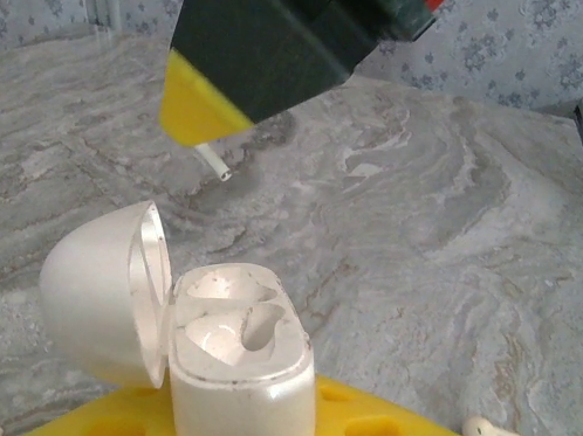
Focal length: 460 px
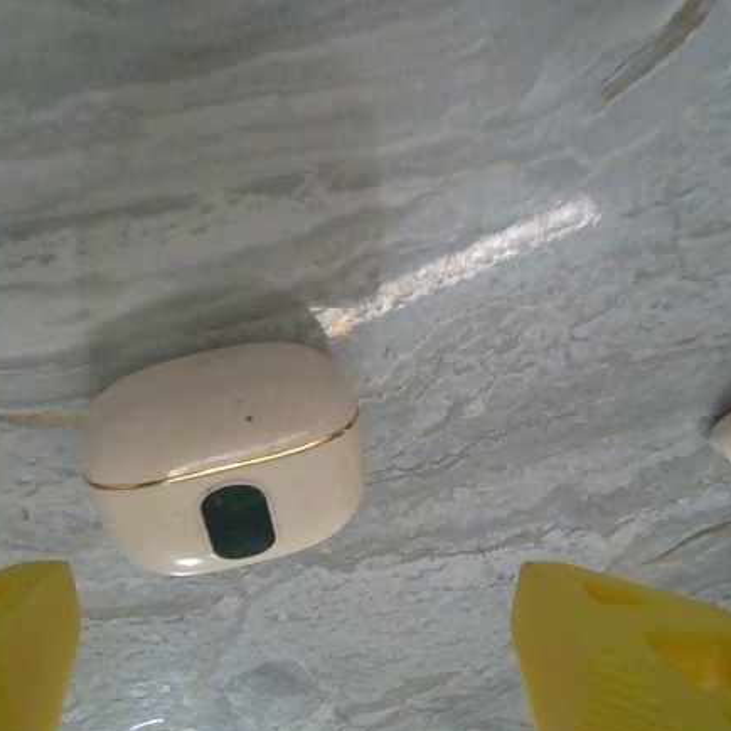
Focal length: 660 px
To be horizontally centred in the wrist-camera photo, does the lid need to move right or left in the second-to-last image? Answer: Right.
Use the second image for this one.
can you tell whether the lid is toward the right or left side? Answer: Left.
